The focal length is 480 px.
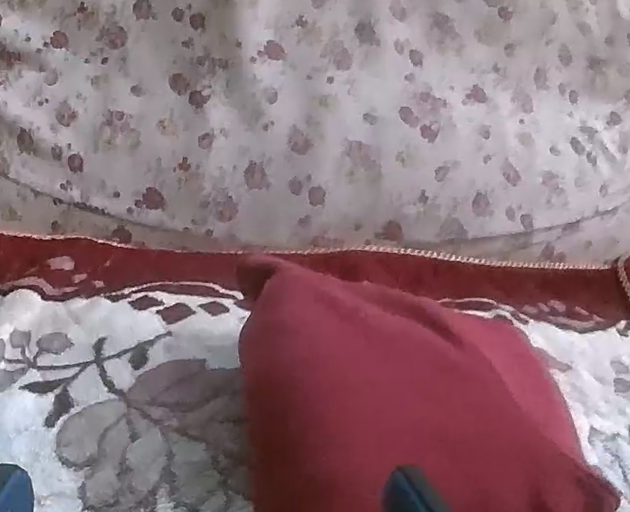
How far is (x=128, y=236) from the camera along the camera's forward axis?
1.639 ft

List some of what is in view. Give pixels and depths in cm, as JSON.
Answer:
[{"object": "garment", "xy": [386, 437], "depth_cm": 19.9}, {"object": "large flower-print pillow", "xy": [255, 47], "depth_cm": 49.6}]

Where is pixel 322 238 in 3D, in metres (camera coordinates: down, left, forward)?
(-0.019, -0.009, 0.529)

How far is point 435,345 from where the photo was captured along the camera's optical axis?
10.15 inches

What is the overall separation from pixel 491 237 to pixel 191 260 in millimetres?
350

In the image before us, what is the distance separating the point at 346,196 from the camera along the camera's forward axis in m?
0.522

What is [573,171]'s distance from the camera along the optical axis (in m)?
0.573

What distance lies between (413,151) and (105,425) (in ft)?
1.406

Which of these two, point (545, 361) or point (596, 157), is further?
point (596, 157)

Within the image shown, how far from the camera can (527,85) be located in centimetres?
58.1

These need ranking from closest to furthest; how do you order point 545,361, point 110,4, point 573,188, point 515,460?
point 515,460 < point 545,361 < point 110,4 < point 573,188

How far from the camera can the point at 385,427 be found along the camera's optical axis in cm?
20.3

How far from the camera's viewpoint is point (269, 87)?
50.4cm

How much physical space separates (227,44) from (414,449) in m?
0.456

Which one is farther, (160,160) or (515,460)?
(160,160)

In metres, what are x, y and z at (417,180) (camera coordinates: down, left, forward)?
(-0.087, -0.117, 0.532)

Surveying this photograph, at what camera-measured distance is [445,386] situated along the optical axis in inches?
9.14

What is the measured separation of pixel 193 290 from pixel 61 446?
201 millimetres
